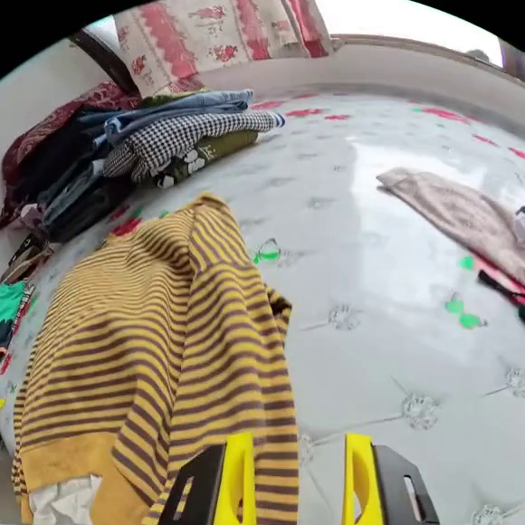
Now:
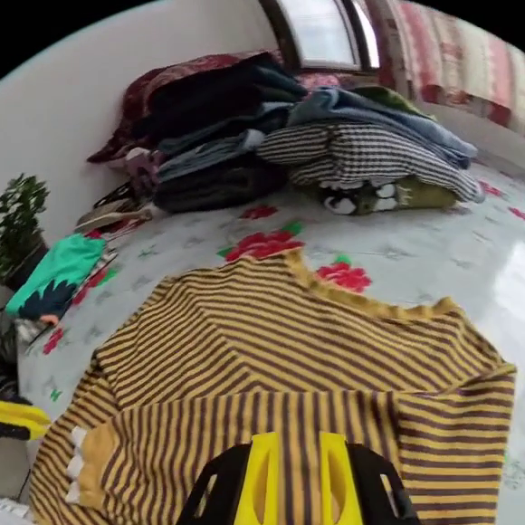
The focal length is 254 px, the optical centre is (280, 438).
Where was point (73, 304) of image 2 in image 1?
[14, 334]
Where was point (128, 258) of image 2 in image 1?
[42, 285]
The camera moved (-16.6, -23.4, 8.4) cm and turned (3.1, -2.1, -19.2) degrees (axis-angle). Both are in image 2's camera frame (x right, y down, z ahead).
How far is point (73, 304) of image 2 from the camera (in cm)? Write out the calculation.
In image 1: (14, 334)
Lens distortion: too large to triangulate
Estimated depth ≈ 48.9 cm
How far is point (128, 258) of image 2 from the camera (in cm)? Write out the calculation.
In image 1: (42, 285)
Lens distortion: too large to triangulate
Estimated depth ≈ 49.1 cm
